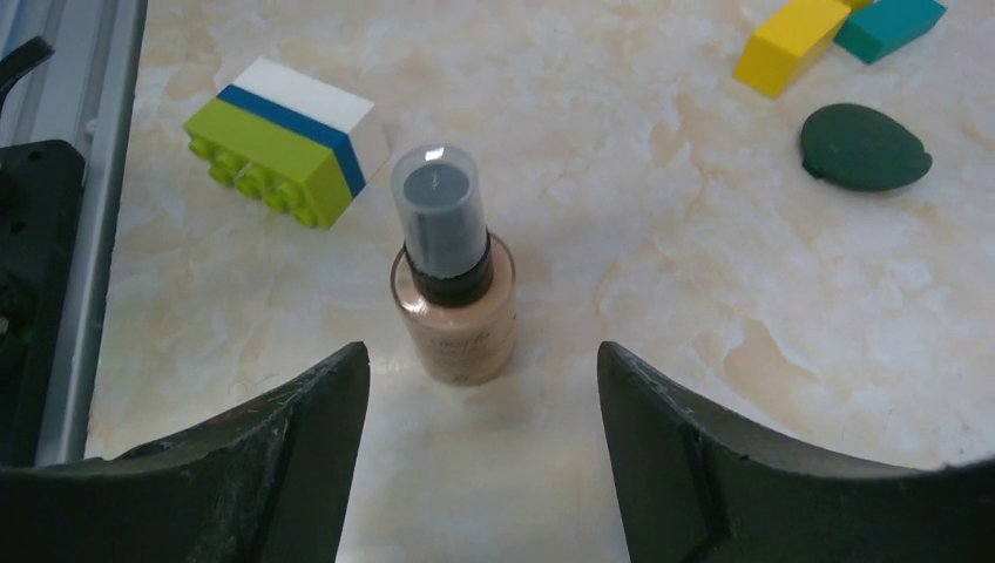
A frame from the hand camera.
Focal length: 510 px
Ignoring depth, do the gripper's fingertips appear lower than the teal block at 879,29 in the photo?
Yes.

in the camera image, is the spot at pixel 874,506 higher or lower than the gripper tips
In the camera image, the spot at pixel 874,506 appears lower than the gripper tips.

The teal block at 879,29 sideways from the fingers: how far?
Roughly 19.6 cm right.

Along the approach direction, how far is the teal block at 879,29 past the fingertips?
18.0 cm.

